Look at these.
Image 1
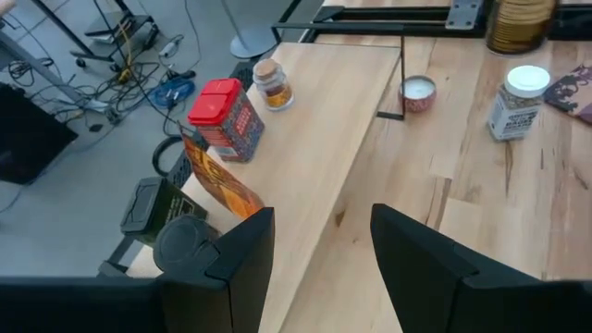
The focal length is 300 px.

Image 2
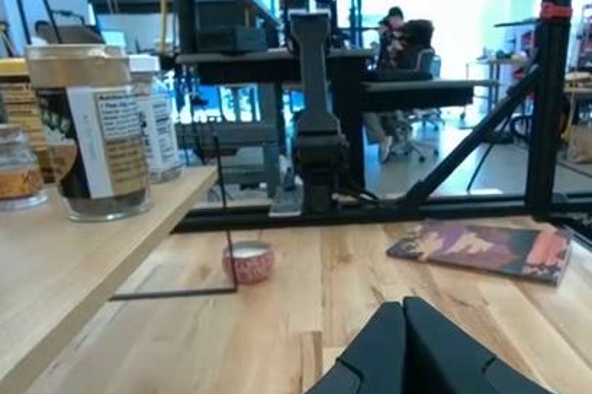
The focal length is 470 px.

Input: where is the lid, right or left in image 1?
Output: right
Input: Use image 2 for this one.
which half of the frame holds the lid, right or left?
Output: left
